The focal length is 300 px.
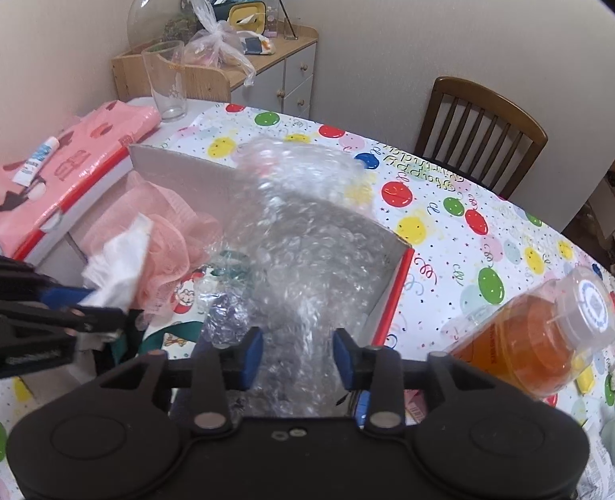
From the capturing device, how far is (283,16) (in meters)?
0.774

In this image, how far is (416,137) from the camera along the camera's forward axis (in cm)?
105.3

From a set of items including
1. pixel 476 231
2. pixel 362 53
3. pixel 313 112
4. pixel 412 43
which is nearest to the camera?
pixel 476 231

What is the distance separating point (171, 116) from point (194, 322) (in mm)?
428

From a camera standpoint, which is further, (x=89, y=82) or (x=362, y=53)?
(x=362, y=53)

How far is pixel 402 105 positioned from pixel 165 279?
1.058m

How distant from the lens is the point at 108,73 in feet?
1.679

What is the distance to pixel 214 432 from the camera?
0.162ft

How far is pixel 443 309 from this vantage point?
29.3cm

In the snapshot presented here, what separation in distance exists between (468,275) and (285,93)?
726 millimetres

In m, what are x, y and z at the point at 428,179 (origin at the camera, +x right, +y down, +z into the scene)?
(0.187, -0.112, 0.428)

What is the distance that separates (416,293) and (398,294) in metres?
0.141

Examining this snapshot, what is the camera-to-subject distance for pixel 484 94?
2.572ft

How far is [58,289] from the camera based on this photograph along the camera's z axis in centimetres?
15.3

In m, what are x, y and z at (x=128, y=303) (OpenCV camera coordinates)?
(-0.134, 0.038, 0.192)

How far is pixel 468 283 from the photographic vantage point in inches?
12.48

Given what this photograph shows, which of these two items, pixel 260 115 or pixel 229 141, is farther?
pixel 260 115
